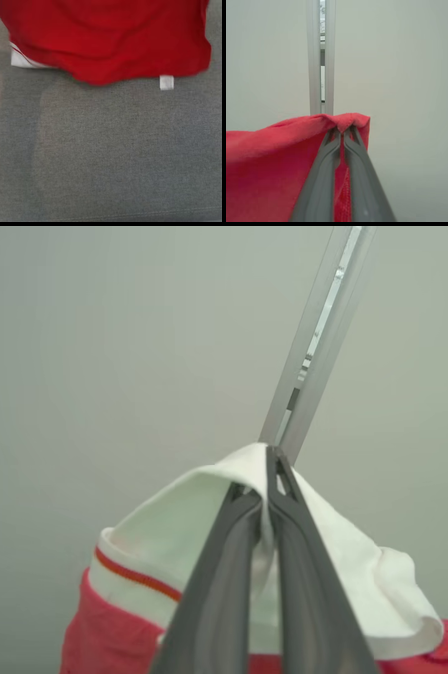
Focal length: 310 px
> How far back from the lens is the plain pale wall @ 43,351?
0.41 m
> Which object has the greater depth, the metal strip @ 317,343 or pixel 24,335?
the metal strip @ 317,343
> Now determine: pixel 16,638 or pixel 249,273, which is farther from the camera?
pixel 16,638
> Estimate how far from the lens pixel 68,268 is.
0.38 m
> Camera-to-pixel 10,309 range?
0.38 m
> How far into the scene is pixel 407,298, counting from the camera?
0.46 m
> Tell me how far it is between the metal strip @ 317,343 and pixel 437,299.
0.23 m
